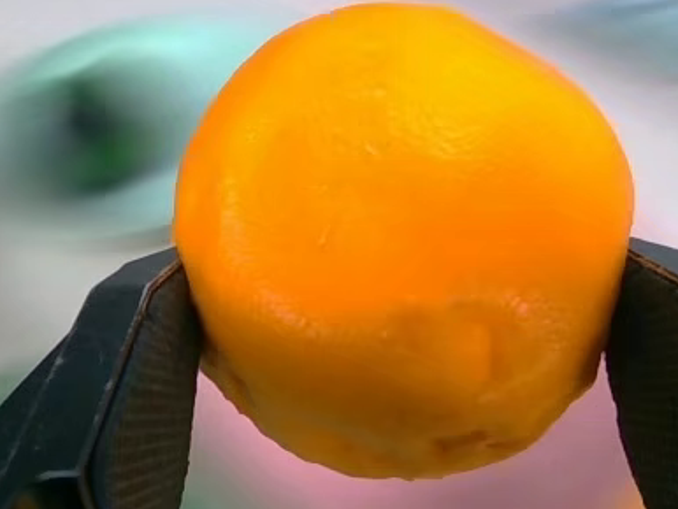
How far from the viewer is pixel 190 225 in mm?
84

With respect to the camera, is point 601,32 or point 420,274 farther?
point 601,32

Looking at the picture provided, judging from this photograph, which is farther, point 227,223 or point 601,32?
point 601,32

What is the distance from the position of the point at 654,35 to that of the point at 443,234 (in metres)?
0.46

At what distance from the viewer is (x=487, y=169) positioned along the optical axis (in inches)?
3.05

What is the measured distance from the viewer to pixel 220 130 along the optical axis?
8.5 cm

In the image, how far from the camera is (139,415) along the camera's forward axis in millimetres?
68

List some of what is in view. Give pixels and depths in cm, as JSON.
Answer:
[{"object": "orange", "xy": [403, 236], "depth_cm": 7.6}]

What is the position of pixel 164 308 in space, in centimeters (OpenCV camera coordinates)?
(-2.0, 0.6, 7.8)

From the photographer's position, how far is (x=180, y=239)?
8.6 centimetres

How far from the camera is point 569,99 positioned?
86 millimetres

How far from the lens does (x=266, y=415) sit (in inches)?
3.43

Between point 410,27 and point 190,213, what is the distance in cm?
3.6

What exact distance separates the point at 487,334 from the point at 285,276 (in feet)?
0.07

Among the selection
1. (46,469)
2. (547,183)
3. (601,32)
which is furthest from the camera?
(601,32)

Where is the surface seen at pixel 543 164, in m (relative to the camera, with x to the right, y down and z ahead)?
(0.023, -0.010, 0.079)

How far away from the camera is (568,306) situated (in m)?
0.08

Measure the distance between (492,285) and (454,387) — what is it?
0.01 m
